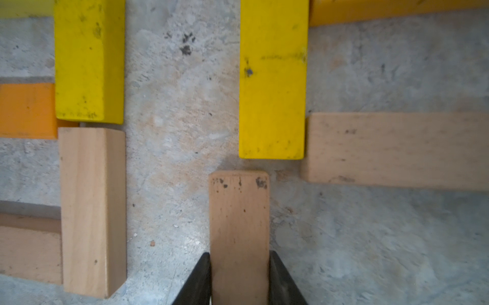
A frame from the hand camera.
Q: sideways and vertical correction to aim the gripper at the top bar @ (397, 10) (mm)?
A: right: 71mm, up: 110mm
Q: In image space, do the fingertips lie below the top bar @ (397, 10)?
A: yes
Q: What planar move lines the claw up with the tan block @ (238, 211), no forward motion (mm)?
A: left: 0mm, up: 33mm
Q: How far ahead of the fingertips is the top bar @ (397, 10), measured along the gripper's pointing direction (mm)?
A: 36mm
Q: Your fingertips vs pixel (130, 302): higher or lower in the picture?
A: higher
